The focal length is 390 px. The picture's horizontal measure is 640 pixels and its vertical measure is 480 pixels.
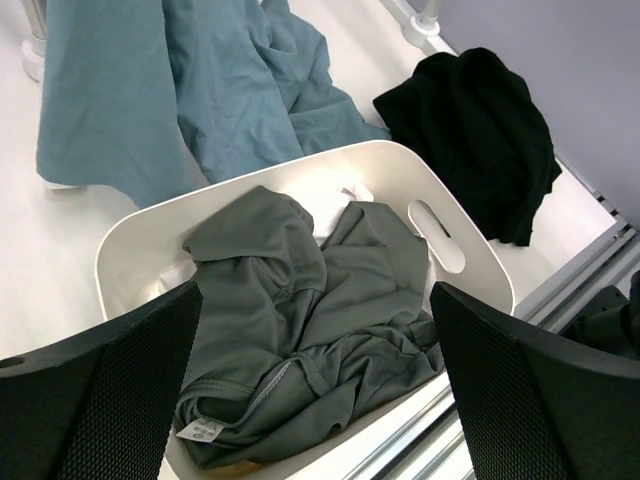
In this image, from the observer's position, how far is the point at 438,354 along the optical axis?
300 mm

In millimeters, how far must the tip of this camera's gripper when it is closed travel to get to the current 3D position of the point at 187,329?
48

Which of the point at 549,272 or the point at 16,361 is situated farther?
the point at 549,272

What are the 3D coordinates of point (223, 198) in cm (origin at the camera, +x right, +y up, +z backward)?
(-7.9, 3.6, -31.5)

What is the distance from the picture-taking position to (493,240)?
1.669ft

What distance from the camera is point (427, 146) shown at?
46.2 centimetres

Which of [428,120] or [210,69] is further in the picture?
[428,120]

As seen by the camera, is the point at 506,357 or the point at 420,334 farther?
the point at 420,334

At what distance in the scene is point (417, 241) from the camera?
1.222 feet

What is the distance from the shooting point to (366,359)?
0.959 feet

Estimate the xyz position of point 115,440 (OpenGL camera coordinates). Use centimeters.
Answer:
(-4.8, -4.6, -9.0)

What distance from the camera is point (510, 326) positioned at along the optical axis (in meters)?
0.099

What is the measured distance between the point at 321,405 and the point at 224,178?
0.721ft

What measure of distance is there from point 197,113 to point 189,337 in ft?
0.723

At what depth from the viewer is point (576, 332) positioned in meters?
0.470

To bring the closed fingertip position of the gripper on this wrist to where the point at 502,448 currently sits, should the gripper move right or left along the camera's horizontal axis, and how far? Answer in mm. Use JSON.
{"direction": "right", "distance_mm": 47}

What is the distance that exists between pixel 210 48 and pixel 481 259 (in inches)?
12.45

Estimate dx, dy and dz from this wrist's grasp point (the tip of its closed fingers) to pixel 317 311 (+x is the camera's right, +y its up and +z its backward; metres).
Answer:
(-0.001, -0.033, -0.152)

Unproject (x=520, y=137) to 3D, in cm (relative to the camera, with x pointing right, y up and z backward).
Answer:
(22.1, 11.8, -43.0)

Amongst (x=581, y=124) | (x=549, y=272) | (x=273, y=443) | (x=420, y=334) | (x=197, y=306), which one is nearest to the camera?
(x=197, y=306)

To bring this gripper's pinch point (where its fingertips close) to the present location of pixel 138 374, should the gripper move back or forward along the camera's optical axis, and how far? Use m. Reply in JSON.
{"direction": "back", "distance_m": 0.048}

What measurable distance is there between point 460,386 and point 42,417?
0.110 m

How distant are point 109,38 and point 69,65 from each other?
2.8 centimetres

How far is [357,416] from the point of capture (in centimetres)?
26.9

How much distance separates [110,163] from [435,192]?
274 mm

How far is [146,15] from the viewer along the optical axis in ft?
0.646

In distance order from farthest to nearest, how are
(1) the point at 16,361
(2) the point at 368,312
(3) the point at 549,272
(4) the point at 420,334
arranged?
1. (3) the point at 549,272
2. (4) the point at 420,334
3. (2) the point at 368,312
4. (1) the point at 16,361
